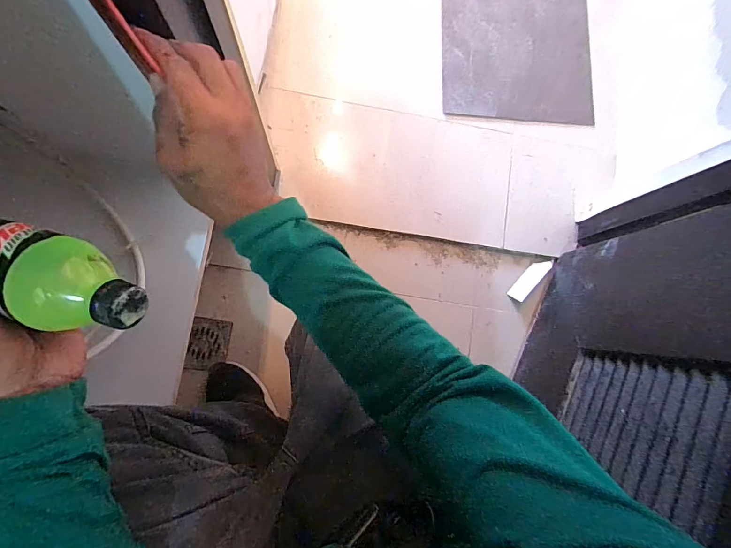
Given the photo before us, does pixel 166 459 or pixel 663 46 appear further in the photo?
pixel 663 46

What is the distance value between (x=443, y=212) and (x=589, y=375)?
16.60 inches

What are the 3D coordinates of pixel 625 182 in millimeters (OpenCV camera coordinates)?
(551, -194, 791)

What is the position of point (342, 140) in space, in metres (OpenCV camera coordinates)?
(-0.051, -0.299, 0.832)

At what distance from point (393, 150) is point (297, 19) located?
1.256 feet

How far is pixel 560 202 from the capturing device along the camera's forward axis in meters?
0.848

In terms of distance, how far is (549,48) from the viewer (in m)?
0.879

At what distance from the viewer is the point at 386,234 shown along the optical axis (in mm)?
819

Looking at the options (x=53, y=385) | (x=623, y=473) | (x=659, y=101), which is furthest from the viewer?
(x=659, y=101)

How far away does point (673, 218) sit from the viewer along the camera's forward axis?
59.9 centimetres

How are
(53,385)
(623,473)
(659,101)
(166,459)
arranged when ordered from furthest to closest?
(659,101) > (623,473) > (166,459) > (53,385)

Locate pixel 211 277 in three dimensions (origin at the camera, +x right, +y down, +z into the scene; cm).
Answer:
(-32.0, 0.6, 77.4)

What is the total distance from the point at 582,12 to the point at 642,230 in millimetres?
614

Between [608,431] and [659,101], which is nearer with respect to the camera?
[608,431]

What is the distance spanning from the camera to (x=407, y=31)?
2.952ft

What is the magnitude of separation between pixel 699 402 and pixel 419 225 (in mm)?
548

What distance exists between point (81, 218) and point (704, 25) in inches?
45.22

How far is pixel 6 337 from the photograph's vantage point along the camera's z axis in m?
0.247

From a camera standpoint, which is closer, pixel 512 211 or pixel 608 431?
pixel 608 431

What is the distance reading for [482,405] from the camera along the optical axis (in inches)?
11.51

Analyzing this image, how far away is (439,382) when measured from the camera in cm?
30.5

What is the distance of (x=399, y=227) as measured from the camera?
82.2cm

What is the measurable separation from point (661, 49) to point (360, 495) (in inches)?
42.51
